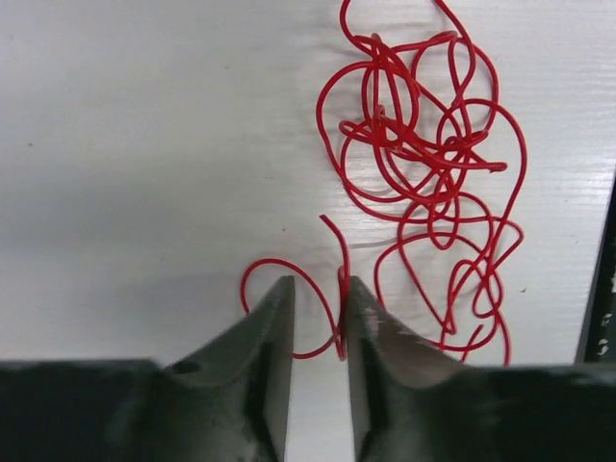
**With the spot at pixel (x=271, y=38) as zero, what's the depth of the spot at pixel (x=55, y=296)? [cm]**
The difference in camera distance, the spot at pixel (x=55, y=296) minus the spot at pixel (x=271, y=38), is 2.4 cm.

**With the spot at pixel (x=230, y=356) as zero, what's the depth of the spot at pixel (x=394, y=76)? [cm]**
The difference in camera distance, the spot at pixel (x=394, y=76) minus the spot at pixel (x=230, y=356), is 7.0 cm.

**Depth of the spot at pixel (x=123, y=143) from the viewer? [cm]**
The spot at pixel (x=123, y=143) sits 15.2 cm from the camera.

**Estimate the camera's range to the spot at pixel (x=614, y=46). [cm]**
The distance between the lens and the spot at pixel (x=614, y=46) is 15.2 cm.

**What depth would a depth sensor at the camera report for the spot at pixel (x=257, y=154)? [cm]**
The camera is separated from the spot at pixel (x=257, y=154) by 15.6 cm.

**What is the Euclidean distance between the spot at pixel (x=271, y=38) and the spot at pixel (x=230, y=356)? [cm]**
The spot at pixel (x=271, y=38) and the spot at pixel (x=230, y=356) are 11.1 cm apart.

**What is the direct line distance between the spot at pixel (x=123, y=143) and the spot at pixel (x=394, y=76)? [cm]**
Taking depth into account, the spot at pixel (x=123, y=143) and the spot at pixel (x=394, y=76) are 10.1 cm apart.

